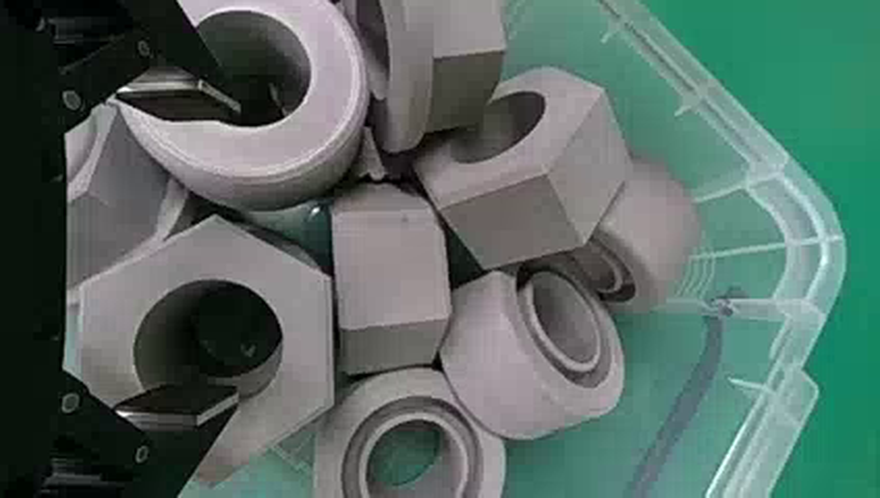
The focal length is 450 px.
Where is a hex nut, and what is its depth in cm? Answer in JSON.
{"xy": [524, 175], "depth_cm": 17.6}
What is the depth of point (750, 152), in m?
0.20
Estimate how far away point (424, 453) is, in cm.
27.4
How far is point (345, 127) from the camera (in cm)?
19.3
